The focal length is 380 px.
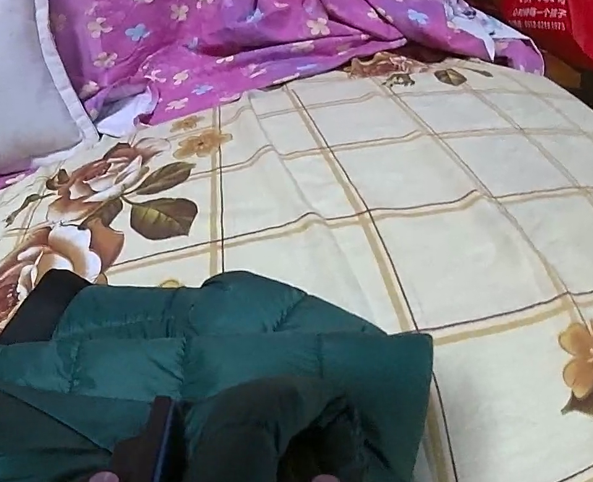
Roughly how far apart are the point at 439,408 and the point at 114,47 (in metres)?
0.749

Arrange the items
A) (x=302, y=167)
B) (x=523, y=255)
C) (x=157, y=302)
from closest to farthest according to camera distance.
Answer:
(x=157, y=302), (x=523, y=255), (x=302, y=167)

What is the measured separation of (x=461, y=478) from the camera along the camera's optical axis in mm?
132

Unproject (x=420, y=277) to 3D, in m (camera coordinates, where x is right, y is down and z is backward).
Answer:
(0.074, 0.019, -0.215)

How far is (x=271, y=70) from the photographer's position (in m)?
0.596

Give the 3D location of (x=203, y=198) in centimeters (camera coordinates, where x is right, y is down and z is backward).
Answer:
(-7.4, -3.6, -30.1)

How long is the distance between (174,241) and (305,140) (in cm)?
15.6

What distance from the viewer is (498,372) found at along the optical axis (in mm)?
167

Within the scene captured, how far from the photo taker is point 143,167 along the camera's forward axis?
362 mm

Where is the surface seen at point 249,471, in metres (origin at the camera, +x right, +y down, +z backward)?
(-0.009, 0.052, -0.075)

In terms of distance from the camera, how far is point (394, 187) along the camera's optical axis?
27.7cm

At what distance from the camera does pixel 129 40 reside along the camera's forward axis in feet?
1.986

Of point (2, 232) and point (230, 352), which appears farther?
point (2, 232)

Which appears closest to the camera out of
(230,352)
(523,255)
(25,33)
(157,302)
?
(230,352)

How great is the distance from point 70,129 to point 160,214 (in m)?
0.374

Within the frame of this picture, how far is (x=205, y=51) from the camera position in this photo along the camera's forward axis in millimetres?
658

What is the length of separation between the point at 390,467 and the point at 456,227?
17.3cm

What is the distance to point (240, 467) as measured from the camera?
7.5 cm

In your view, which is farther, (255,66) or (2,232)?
(255,66)

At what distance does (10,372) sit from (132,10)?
2.259 ft

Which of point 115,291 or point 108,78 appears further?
point 108,78

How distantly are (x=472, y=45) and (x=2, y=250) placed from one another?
2.456 feet

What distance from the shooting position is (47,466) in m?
0.094
